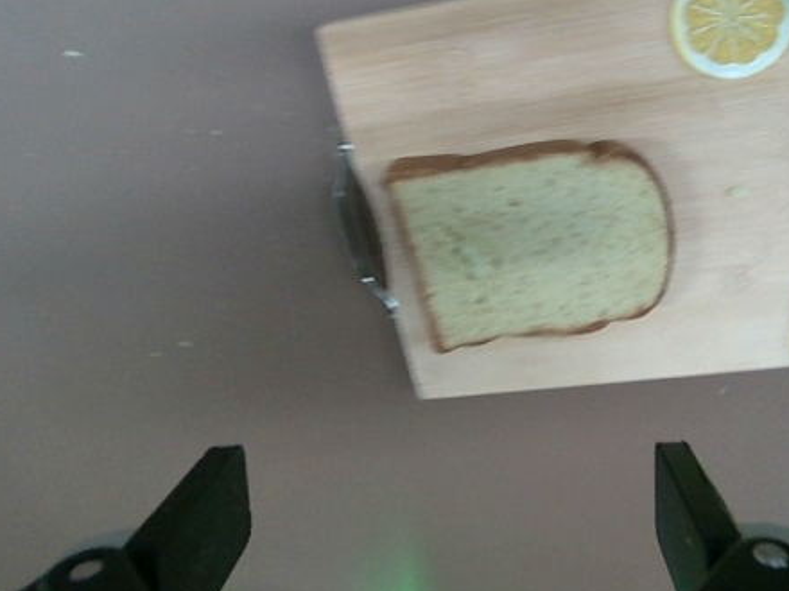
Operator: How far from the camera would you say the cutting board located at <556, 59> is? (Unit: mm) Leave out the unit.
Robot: 352
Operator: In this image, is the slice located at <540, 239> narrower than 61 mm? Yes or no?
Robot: no
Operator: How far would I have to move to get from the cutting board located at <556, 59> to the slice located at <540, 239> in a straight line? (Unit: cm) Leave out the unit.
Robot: 9.5
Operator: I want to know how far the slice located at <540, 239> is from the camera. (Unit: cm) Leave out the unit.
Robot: 37.5
